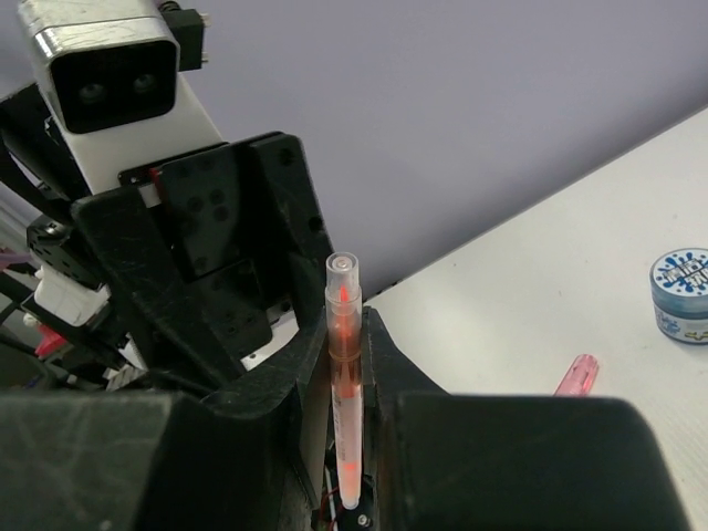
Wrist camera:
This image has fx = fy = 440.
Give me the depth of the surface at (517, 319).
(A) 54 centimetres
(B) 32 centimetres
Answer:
(A)
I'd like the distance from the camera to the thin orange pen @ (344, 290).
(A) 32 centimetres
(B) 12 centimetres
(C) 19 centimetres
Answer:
(B)
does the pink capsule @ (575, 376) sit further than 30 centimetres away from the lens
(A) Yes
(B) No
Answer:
(A)
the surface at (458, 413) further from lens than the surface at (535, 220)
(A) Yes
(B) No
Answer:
(B)
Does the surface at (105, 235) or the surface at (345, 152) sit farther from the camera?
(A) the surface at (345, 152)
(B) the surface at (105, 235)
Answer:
(A)
